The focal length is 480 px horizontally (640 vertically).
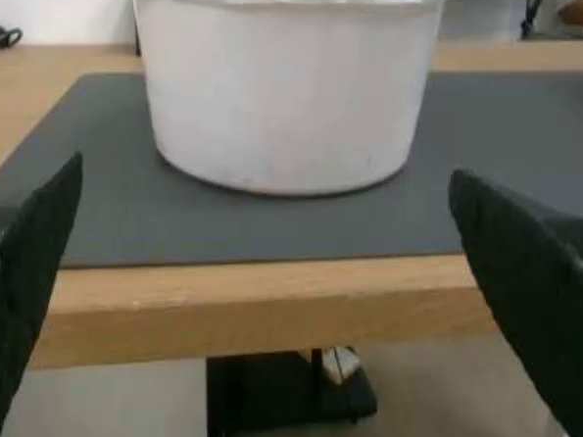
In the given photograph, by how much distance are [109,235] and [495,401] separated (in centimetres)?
145.2

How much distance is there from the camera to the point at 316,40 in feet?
0.855

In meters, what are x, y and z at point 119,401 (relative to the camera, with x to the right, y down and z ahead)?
(-0.371, 0.296, 1.004)

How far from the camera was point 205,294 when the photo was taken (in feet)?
0.748

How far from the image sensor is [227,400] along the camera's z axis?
1.248 m

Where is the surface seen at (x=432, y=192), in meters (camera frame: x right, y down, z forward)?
(0.092, -0.014, 0.332)

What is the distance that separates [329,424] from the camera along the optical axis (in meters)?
1.335

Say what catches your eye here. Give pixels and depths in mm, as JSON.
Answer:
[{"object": "bowl", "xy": [290, 78], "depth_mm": 267}]

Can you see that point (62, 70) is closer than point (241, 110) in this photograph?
No

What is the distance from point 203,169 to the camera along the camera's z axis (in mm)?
302

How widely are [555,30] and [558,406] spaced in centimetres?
239.5

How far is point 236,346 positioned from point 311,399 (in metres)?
1.102

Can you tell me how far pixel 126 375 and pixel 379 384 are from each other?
0.786 m

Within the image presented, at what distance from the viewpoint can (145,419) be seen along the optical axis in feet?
3.389

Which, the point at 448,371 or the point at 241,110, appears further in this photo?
the point at 448,371

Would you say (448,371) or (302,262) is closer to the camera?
(302,262)

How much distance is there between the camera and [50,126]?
0.398 meters

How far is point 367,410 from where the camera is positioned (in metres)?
1.307
